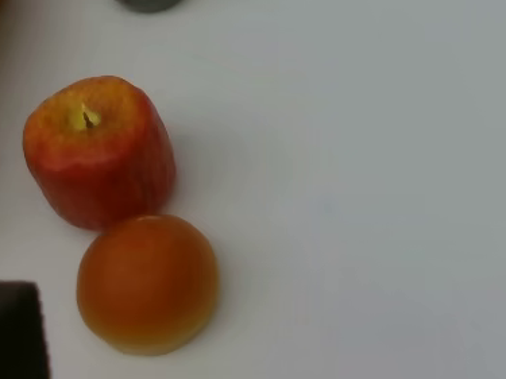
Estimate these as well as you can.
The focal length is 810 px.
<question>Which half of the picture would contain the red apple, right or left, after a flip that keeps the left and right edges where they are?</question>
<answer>left</answer>
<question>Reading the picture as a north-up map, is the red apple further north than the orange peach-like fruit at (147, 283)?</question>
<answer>yes</answer>
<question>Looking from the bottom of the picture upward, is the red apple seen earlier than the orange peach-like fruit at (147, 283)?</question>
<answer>no</answer>
